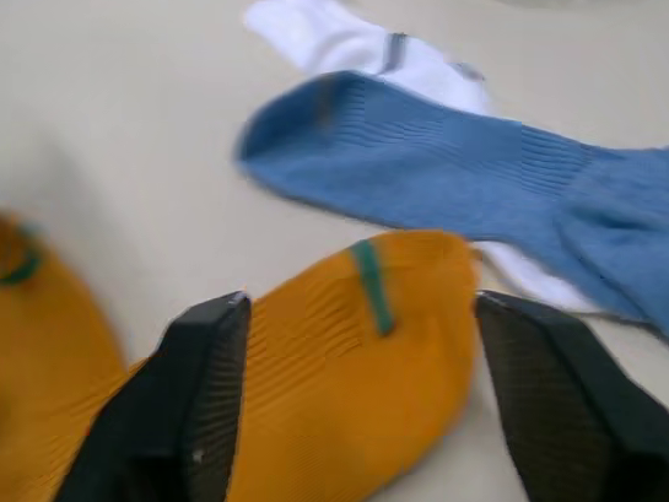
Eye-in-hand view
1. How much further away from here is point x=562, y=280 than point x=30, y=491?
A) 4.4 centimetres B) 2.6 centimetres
A) 4.4 centimetres
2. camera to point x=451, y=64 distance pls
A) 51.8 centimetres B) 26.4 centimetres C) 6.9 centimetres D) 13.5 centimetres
B) 26.4 centimetres
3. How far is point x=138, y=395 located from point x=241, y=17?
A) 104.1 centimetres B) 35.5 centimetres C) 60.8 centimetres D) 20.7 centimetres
B) 35.5 centimetres
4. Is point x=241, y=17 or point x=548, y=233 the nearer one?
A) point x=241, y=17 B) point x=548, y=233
B) point x=548, y=233
